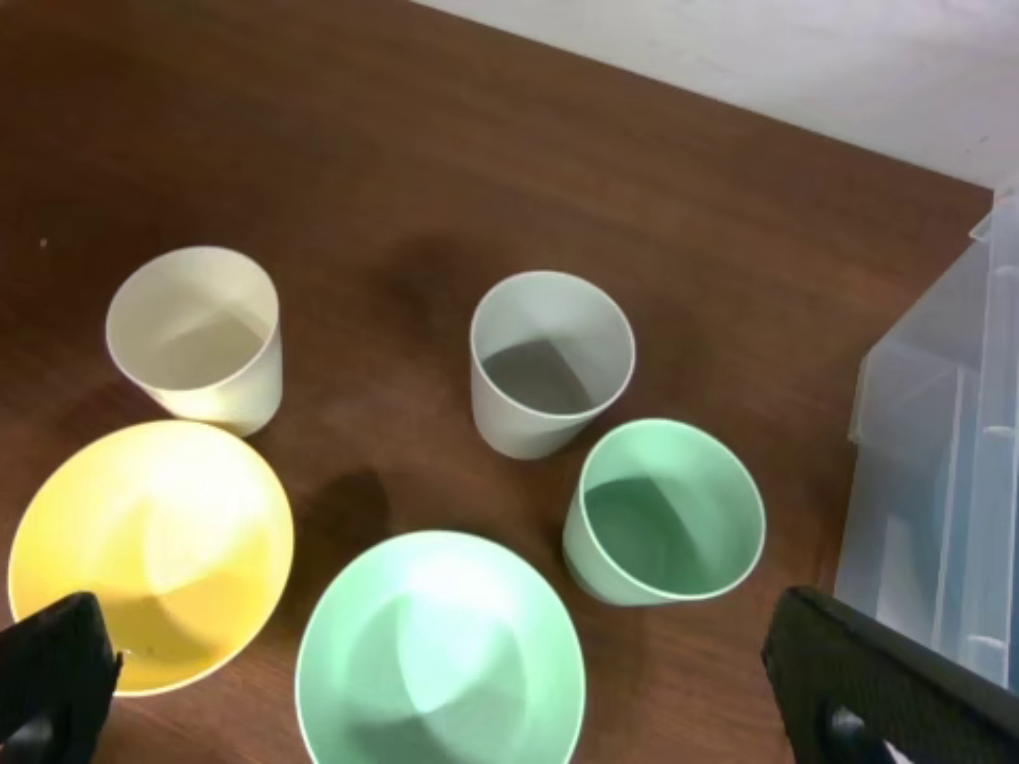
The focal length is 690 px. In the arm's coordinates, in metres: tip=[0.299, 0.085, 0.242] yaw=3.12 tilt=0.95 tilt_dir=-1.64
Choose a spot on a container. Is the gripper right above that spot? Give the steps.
Container: at (1009, 332)
Spot straight below the gripper: (409, 713)
Gap right in the picture: about 0.221 m
Gap up in the picture: about 0.125 m
Picture right, in the arm's axes = (cos(yaw), sin(yaw)) = (cos(3.12), sin(3.12)) = (-1.000, 0.022)
Picture up, in the arm's axes = (-sin(yaw), cos(yaw)) = (-0.022, -1.000)
Move = gap right * picture right + gap up * picture up = 0.221 * (-1.000, 0.022) + 0.125 * (-0.022, -1.000) = (-0.224, -0.120) m
Target = tip + move = (0.299, 0.085) + (-0.224, -0.120) = (0.075, -0.035) m
Distance to move = sqrt((-0.224)^2 + (-0.120)^2) = 0.254 m
Lined up (within 0.02 m)? 0.254 >= 0.02, so no
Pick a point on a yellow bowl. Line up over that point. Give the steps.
Yellow bowl: at (156, 529)
Spot straight below the gripper: (409, 713)
Gap right in the picture: about -0.131 m
Gap up in the picture: about 0.083 m
Picture right, in the arm's axes = (cos(yaw), sin(yaw)) = (cos(3.12), sin(3.12)) = (-1.000, 0.022)
Picture up, in the arm's axes = (-sin(yaw), cos(yaw)) = (-0.022, -1.000)
Move = gap right * picture right + gap up * picture up = -0.131 * (-1.000, 0.022) + 0.083 * (-0.022, -1.000) = (0.129, -0.086) m
Target = tip + move = (0.299, 0.085) + (0.129, -0.086) = (0.428, -0.001) m
Distance to move = sqrt(0.129^2 + (-0.086)^2) = 0.155 m
Lined up to begin with (within 0.02 m)? 0.155 >= 0.02, so no
